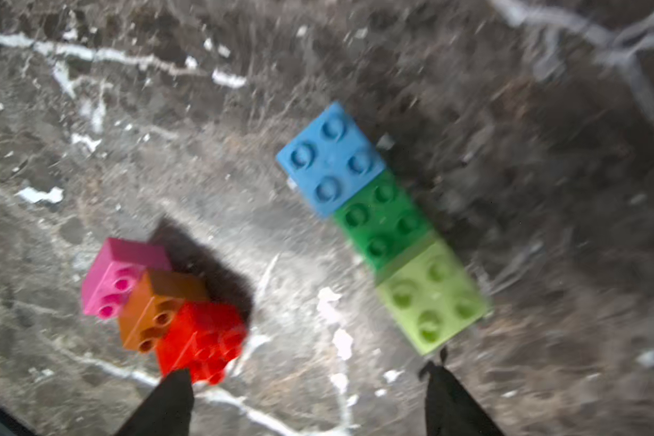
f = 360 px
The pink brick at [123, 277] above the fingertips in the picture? Yes.
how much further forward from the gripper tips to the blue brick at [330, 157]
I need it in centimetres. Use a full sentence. In the pointing direction, the distance still to close between the jaws and the blue brick at [330, 157] is 7.1 cm.
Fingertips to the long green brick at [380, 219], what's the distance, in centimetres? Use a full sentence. Distance from the claw tips to the long green brick at [380, 219] is estimated at 8.1 cm.
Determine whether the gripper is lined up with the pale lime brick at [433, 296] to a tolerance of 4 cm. No
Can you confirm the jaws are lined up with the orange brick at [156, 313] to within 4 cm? No
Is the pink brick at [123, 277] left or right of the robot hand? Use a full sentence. To center on the pink brick at [123, 277], the arm must translate left.
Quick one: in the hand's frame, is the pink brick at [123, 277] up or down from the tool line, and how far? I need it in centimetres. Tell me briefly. Shift 2.6 cm down.
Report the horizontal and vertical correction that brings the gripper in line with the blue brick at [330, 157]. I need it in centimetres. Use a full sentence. To line the gripper up with the blue brick at [330, 157], it should move 1.0 cm to the right and 3.1 cm up.
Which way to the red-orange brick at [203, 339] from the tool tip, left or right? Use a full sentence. Measured against the claw, the red-orange brick at [203, 339] lies left.
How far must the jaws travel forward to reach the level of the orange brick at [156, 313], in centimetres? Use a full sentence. Along the tool axis, the orange brick at [156, 313] sits beyond the tool tip by 6.0 cm.
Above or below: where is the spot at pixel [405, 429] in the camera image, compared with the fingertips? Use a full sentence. In the camera image, the spot at pixel [405, 429] is below the fingertips.
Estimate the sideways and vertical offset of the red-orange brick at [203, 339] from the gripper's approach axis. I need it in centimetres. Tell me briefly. Move 4.8 cm to the left and 4.9 cm down.
